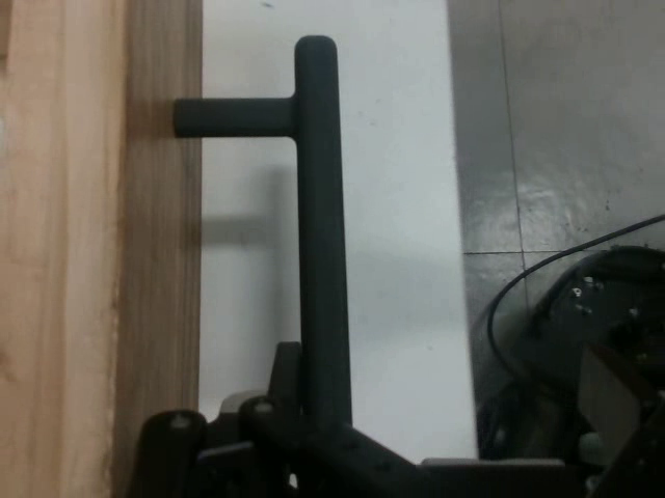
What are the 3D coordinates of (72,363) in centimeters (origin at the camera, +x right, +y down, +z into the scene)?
(-4.7, 2.1, 11.4)

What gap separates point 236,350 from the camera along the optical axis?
26.6cm

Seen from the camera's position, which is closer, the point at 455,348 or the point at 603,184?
the point at 455,348

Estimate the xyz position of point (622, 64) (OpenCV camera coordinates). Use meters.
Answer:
(0.432, -0.275, 0.946)

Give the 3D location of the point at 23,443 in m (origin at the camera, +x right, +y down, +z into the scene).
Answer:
(-0.055, 0.034, 0.112)

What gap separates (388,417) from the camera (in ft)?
0.862

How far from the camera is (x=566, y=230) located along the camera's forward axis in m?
0.877

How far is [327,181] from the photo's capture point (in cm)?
17.8

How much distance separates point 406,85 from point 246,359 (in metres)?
0.145

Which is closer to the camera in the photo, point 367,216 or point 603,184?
point 367,216

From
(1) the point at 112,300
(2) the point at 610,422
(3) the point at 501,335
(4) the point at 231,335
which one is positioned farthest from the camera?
(3) the point at 501,335

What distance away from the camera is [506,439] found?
2.220 ft

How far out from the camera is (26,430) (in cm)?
11.2

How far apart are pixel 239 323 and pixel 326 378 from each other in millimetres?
110

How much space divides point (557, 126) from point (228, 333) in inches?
30.61

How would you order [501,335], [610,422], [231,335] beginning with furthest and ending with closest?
[501,335]
[231,335]
[610,422]

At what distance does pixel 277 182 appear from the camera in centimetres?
28.3

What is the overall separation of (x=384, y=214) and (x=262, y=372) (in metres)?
0.087

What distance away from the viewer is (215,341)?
26.7cm

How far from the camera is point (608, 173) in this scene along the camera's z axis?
904 mm

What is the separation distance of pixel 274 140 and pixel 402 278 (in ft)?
0.282

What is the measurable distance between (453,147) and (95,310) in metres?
0.206

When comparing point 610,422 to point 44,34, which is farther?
point 610,422
